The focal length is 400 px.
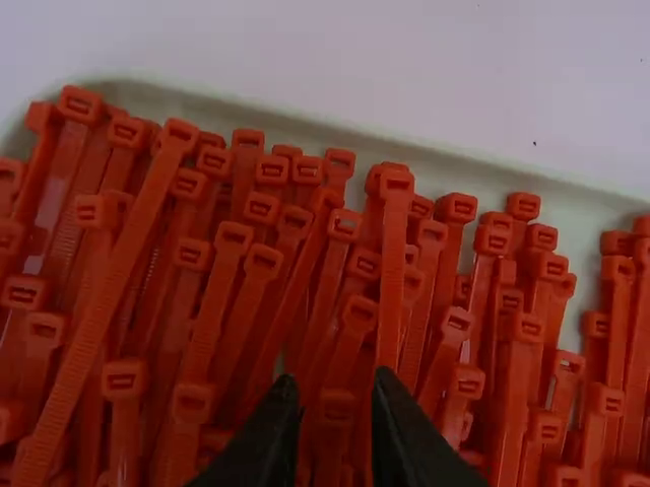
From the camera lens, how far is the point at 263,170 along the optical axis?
0.360 ft

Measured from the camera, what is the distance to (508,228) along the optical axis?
0.118 metres

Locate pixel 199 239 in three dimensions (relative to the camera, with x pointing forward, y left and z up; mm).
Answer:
(105, 36, 2)

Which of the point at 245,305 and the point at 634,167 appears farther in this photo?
the point at 634,167

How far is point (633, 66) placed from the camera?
0.493ft

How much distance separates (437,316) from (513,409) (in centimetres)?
3.1

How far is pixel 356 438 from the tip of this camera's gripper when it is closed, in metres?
0.017

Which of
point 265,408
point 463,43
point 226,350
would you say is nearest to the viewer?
point 265,408

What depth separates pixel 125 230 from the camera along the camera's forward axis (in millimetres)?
98

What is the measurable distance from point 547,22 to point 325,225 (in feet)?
0.393

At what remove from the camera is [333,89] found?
130 millimetres

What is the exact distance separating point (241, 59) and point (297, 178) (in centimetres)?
4.8

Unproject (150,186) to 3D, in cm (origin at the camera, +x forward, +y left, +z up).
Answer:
(10.2, 4.7, 1.6)

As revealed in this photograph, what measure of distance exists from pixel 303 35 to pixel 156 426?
0.408ft

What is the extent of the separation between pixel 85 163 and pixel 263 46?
0.216ft

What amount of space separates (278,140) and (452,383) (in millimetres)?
84

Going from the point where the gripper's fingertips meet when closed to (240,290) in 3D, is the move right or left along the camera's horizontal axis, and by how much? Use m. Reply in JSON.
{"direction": "left", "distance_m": 0.025}

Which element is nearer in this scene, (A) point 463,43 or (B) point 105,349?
(B) point 105,349

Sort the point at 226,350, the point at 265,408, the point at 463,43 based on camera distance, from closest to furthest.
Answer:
the point at 265,408 < the point at 226,350 < the point at 463,43

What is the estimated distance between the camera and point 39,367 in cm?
9.4

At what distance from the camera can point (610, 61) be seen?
14.9cm

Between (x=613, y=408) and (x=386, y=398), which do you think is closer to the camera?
(x=386, y=398)

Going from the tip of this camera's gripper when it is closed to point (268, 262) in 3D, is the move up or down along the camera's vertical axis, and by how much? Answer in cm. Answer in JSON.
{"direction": "up", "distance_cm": 3.0}

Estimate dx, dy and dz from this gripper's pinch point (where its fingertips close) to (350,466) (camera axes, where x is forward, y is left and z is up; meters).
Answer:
(0.005, -0.004, -0.021)

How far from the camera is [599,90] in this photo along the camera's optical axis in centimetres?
14.6

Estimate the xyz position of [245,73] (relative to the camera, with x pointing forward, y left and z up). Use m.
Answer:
(0.126, 0.028, 0.055)

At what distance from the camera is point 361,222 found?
0.111 meters
